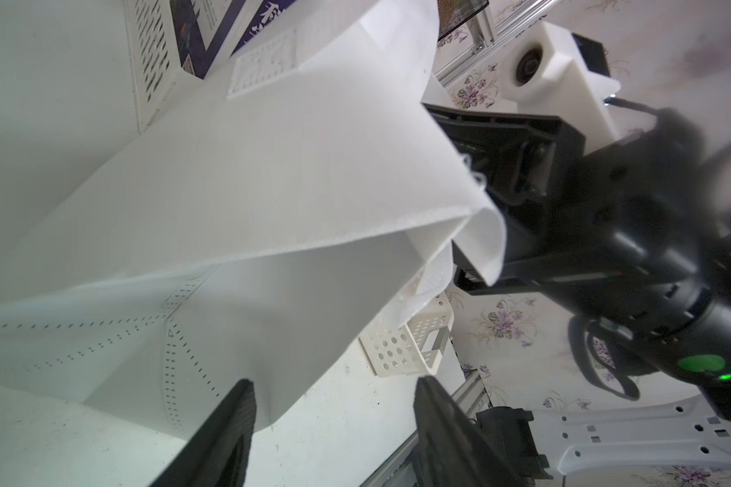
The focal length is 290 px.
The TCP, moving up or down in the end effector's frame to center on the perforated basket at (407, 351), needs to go 22.2cm down.
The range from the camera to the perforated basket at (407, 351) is 38.3cm.
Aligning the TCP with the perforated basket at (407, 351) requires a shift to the right.
